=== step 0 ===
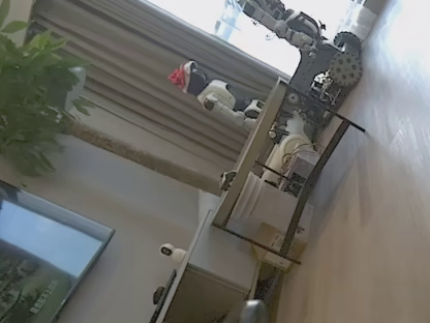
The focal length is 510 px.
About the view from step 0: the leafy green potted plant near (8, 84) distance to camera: 11.5 feet
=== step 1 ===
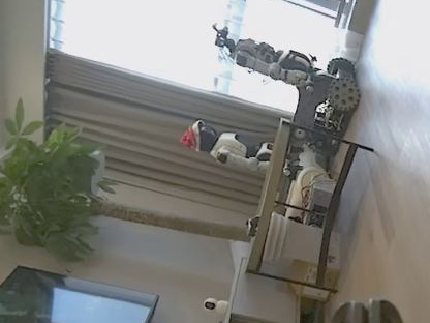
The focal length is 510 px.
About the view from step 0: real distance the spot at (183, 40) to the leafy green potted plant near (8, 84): 3.7 feet
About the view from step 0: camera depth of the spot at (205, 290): 7.9 feet
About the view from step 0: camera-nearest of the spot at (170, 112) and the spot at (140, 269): the spot at (140, 269)
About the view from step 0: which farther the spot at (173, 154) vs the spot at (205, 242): the spot at (173, 154)
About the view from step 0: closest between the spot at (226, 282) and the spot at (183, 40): the spot at (226, 282)
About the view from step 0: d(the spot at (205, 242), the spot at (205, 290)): 0.7 feet
